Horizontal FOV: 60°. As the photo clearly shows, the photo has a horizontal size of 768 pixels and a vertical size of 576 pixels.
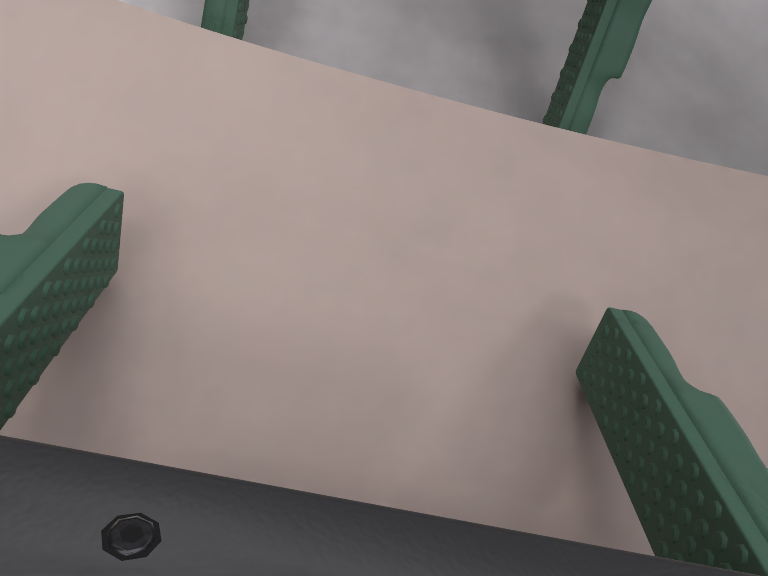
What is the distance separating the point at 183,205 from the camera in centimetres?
15.8

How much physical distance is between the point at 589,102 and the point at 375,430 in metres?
0.138

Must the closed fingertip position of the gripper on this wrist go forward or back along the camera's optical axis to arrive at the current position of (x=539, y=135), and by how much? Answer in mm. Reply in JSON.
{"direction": "forward", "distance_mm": 27}

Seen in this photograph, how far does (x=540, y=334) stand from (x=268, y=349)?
0.068 m

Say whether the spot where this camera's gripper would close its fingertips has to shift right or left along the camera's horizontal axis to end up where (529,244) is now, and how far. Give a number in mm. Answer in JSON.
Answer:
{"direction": "right", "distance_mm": 41}

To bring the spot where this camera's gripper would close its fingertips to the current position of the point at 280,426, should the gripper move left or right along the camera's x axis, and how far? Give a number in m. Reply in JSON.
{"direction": "left", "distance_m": 0.019}

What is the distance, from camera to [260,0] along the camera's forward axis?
0.248 m

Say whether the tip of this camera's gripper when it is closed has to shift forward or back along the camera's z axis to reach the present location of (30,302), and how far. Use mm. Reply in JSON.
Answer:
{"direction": "back", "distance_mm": 50}

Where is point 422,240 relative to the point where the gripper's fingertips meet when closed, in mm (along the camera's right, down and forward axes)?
(13, -12, 15)

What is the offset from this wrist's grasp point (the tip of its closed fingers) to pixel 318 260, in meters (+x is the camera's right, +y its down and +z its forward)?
(-0.012, -0.007, 0.008)

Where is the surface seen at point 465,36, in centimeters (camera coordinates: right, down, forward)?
(3.2, -9.9, 26.3)

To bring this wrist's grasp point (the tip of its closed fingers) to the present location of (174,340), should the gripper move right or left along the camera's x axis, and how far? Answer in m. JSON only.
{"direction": "left", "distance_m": 0.043}

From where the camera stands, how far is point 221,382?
147 mm

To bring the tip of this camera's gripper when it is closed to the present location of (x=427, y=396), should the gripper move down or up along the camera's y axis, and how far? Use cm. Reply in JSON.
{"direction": "down", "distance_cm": 2.5}

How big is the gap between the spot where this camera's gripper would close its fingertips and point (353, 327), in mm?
11

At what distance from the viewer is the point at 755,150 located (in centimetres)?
27.2

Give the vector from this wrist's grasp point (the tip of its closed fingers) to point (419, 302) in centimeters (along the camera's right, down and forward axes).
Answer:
(1.2, 0.3, 1.0)

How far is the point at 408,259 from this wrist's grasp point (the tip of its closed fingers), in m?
0.018

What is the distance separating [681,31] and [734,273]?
0.542ft

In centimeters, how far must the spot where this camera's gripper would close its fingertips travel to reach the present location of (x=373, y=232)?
1.9
